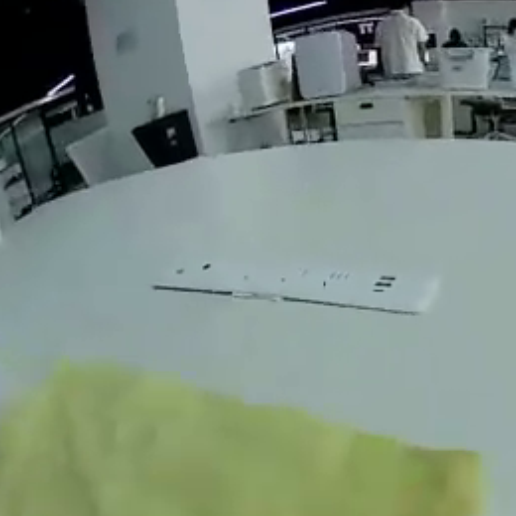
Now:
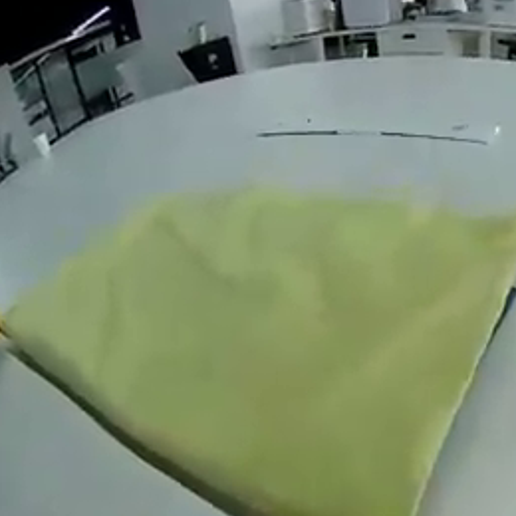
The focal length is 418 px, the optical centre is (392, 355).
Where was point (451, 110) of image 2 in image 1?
[383, 242]
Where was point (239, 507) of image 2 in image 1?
out of view
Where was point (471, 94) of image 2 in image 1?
[413, 207]
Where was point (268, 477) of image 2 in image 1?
out of view
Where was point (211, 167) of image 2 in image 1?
[96, 343]
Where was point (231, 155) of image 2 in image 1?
[119, 323]
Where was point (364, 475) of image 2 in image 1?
out of view
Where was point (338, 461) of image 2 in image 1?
out of view
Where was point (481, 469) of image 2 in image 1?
out of view
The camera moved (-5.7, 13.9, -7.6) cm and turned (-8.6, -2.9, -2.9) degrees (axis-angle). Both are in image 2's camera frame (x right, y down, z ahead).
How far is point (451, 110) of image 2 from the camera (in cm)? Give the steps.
Match in image 1: (383, 242)
Lens distortion: too large to triangulate
Estimated depth ≈ 45.9 cm
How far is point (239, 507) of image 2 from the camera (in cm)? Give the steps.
Match in image 1: out of view, so can't triangulate
Estimated depth ≈ 14.3 cm
